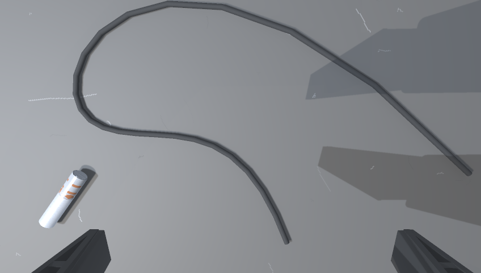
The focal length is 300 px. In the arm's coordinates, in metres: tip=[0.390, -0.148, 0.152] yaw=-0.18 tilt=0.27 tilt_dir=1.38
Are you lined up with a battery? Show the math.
Battery: pixel (63, 199)
Spot straight below the gripper: (248, 166)
Error right in the image ≈ -0.125 m
Error up in the image ≈ -0.020 m
Image right, in the arm's axes = (cos(yaw), sin(yaw)) = (cos(-0.18), sin(-0.18)) = (0.984, -0.179)
Image up, in the arm's axes = (-sin(yaw), cos(yaw)) = (0.179, 0.984)
Move = error right × image right + error up × image up = -0.125 × (0.984, -0.179) + (-0.020) × (0.179, 0.984) = (-0.127, 0.003) m
Target = tip + move = (0.390, -0.148) + (-0.127, 0.003) = (0.263, -0.145) m
Distance to move = √((-0.127)² + 0.003²) = 0.127 m
Lined up (within 0.02 m)? 0.127 ≥ 0.02, so no
